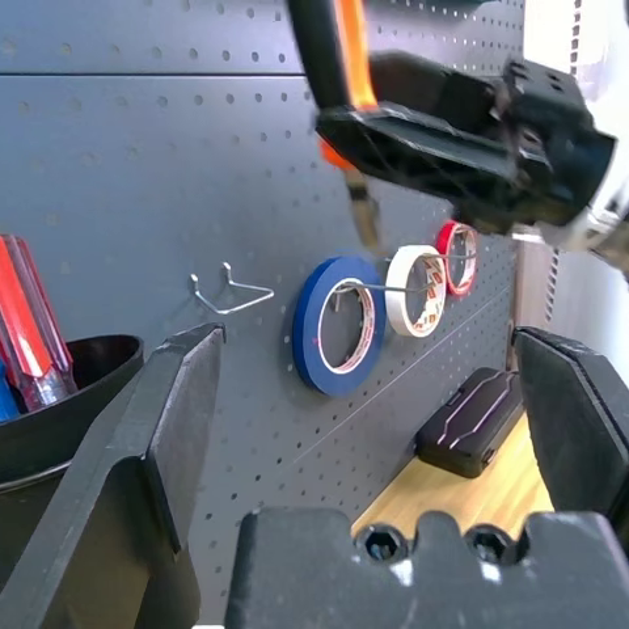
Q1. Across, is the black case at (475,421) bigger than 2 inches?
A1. Yes

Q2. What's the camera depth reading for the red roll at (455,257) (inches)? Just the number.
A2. 23.5

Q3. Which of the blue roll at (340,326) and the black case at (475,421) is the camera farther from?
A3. black case

